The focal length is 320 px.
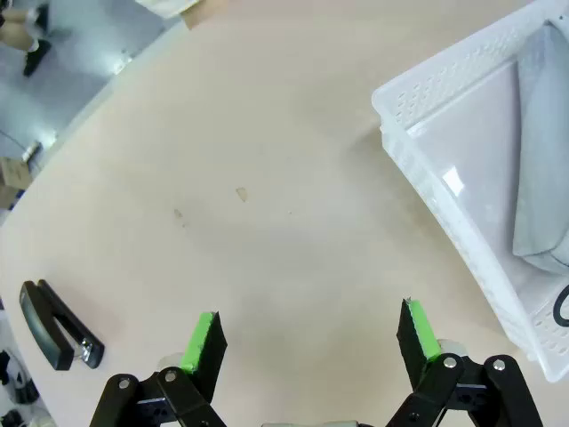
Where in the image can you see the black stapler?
[58,325]

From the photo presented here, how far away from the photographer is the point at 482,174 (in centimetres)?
22.6

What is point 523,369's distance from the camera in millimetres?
196

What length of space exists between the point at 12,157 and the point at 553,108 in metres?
2.30

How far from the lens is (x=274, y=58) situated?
0.28 metres

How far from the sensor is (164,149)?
0.933 ft

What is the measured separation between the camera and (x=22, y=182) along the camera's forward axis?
139.0cm

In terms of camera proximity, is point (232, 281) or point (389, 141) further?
point (232, 281)

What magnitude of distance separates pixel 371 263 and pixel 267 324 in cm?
9.3

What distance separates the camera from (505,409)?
0.06 m

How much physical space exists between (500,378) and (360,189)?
0.18 meters

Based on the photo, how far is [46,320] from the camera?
240 mm

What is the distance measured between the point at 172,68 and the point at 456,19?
0.975ft

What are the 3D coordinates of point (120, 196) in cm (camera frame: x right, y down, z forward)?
(-16.0, -2.2, 28.8)

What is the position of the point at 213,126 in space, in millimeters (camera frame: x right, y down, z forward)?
(-63, -82, 277)

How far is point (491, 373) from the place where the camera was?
7.9 cm

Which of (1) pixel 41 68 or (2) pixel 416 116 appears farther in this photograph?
(1) pixel 41 68

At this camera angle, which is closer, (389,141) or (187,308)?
(389,141)
